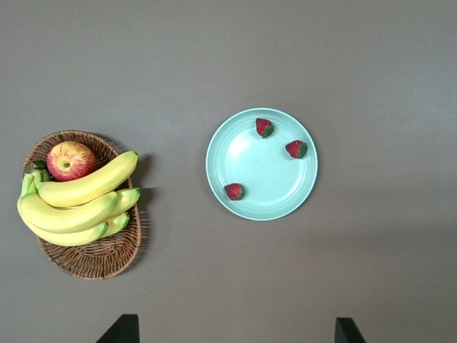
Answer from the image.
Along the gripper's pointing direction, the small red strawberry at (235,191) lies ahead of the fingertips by 17 inches.
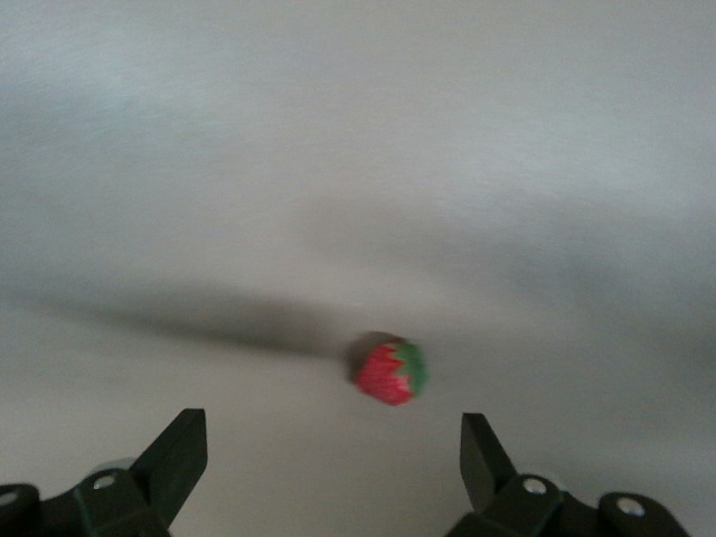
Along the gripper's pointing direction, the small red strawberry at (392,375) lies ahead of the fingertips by 2 inches.
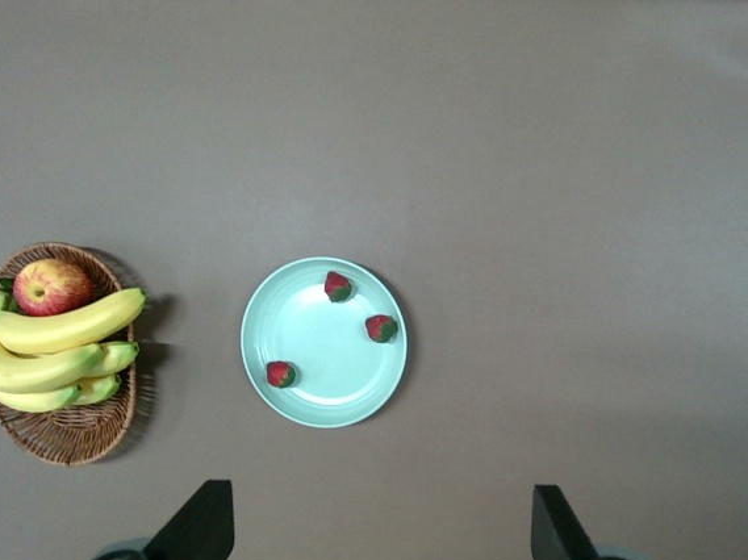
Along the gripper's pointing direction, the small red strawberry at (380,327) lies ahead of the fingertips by 16 inches.
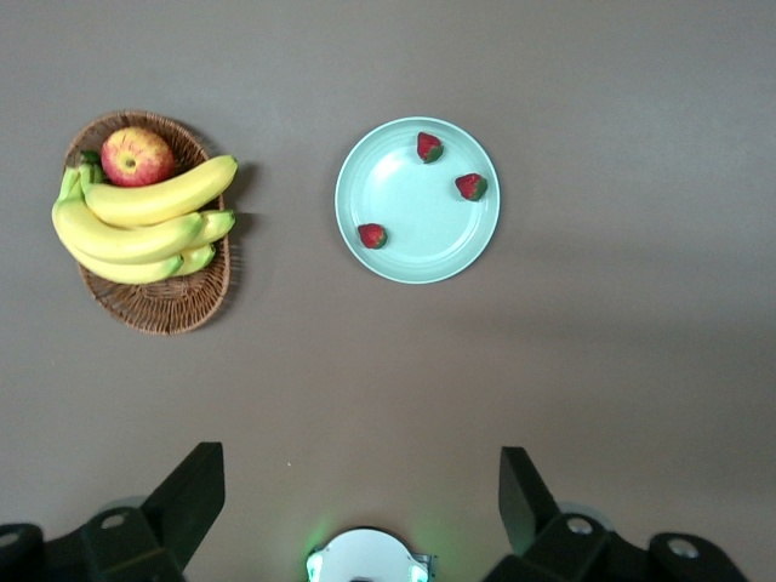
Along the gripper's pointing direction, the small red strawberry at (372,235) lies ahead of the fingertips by 17 inches.
